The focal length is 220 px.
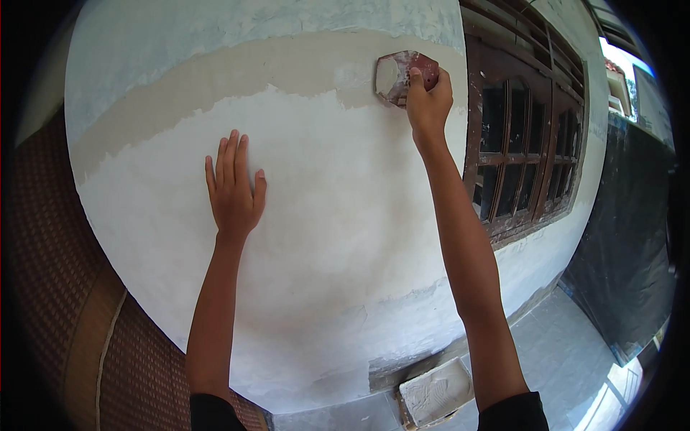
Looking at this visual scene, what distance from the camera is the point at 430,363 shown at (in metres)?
1.049

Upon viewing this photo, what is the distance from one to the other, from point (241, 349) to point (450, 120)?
0.847m

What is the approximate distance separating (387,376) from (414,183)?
109.9 centimetres

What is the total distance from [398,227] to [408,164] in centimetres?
13.9

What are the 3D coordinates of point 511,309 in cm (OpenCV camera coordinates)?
(113.7, 60.6, 109.1)

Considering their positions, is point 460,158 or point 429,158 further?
point 460,158

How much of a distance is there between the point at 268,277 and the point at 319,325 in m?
0.237

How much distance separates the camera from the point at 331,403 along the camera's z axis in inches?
41.85

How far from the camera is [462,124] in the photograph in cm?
38.5

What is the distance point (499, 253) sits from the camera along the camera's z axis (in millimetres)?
644

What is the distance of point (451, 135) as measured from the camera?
39.6 centimetres

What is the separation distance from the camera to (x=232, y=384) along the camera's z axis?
0.696 meters

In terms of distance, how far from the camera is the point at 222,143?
0.293 metres

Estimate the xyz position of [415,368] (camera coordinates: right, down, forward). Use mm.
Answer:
(419, 865, 1036)

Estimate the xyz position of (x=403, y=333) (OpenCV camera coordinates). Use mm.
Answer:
(223, 426, 739)

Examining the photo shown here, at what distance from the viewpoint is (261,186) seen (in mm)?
335

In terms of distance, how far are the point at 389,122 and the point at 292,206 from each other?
0.226 m

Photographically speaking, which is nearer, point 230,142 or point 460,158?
point 230,142

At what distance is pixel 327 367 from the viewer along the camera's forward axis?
2.446ft

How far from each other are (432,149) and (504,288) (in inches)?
39.34
